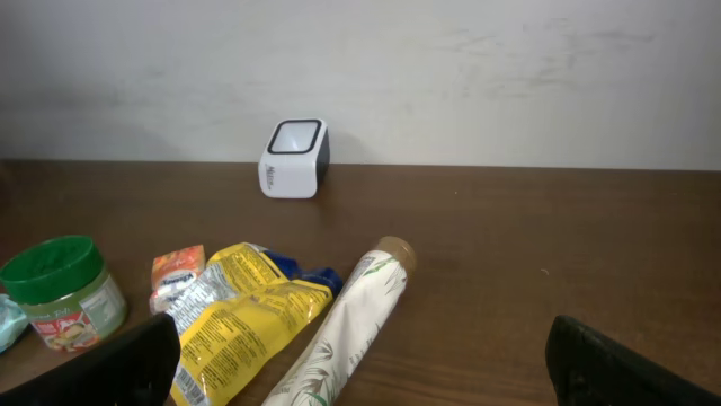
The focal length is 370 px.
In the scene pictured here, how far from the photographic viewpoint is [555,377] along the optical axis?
0.295 feet

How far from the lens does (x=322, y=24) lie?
0.557 meters

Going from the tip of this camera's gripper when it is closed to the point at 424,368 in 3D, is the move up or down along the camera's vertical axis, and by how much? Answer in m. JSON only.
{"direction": "down", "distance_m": 0.094}

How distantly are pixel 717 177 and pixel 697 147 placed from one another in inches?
1.91

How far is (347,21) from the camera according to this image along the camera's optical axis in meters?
0.548

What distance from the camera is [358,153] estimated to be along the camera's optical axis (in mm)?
646

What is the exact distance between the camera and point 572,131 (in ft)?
1.789

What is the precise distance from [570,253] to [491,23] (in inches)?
12.81

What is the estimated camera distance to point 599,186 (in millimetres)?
512

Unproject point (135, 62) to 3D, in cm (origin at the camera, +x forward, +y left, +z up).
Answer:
(66.2, 40.5, 25.4)

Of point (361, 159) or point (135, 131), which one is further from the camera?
point (135, 131)

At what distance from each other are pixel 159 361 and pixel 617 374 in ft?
0.324

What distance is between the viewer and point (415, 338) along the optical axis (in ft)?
1.009

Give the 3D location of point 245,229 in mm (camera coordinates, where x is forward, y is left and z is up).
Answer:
(488, 150, -37)

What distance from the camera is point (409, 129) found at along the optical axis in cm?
60.4

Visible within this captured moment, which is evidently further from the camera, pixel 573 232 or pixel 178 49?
pixel 178 49

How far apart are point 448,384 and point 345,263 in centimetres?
17.5

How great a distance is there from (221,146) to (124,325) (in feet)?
1.397

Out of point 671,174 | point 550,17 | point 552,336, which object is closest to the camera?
point 552,336

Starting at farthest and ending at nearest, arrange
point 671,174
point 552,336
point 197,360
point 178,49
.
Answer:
point 178,49, point 671,174, point 197,360, point 552,336

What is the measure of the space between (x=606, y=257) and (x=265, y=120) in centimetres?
54.9

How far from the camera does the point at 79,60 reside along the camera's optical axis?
68.7 cm

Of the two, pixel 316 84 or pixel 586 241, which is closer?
pixel 586 241

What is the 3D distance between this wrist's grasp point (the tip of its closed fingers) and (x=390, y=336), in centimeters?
23.2

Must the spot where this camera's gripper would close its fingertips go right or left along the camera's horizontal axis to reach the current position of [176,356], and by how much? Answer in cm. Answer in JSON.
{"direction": "left", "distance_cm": 4.7}

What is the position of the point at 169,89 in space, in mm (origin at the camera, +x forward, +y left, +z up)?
(673, 348, 208)

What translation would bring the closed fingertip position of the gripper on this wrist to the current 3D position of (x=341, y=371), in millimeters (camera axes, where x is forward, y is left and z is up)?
(162, 11, -85)
